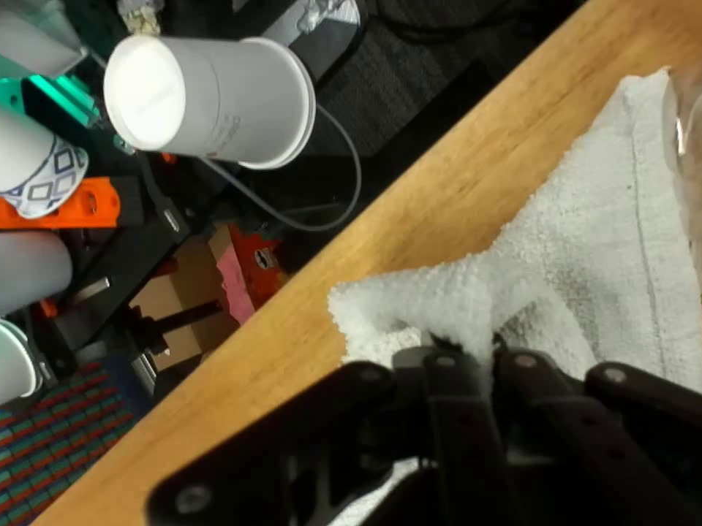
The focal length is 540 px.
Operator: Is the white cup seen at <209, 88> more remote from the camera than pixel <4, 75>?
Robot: no
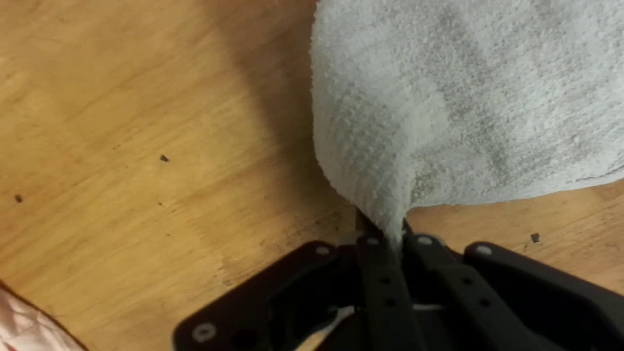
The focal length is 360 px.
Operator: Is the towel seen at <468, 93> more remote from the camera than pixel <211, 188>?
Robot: no
